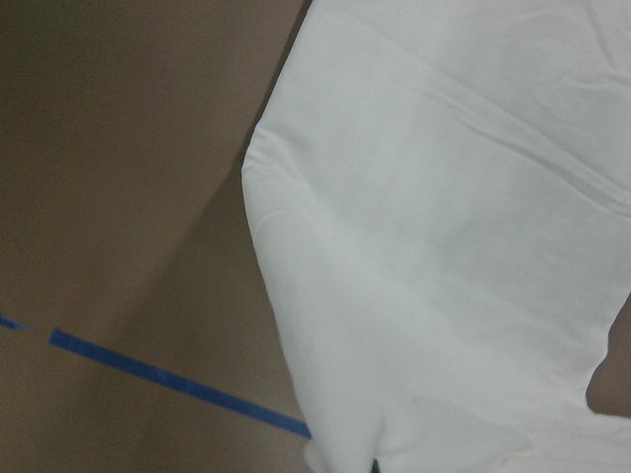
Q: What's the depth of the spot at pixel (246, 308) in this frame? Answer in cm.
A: roughly 32.2 cm
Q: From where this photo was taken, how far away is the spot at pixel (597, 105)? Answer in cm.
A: roughly 34.9 cm
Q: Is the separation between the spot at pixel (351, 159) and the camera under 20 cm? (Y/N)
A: N
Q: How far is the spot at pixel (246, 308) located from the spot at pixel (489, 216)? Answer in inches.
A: roughly 7.5 in
